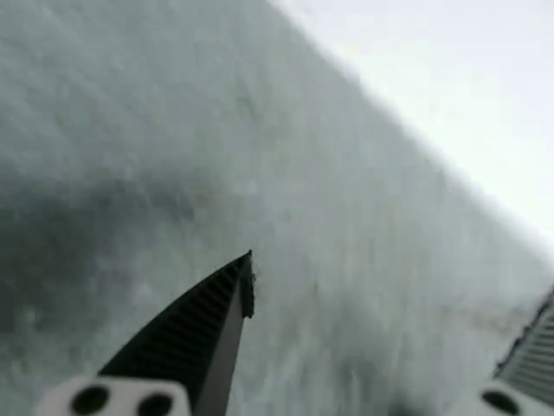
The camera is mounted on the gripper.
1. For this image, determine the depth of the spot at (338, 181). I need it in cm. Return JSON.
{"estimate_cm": 30.8}
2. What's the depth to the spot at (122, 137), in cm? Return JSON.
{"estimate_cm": 21.4}
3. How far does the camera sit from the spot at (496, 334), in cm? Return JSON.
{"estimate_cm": 31.9}
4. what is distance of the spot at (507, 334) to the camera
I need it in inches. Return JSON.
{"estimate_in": 12.9}
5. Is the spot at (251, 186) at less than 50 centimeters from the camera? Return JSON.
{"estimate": true}
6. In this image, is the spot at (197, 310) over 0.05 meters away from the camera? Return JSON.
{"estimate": true}
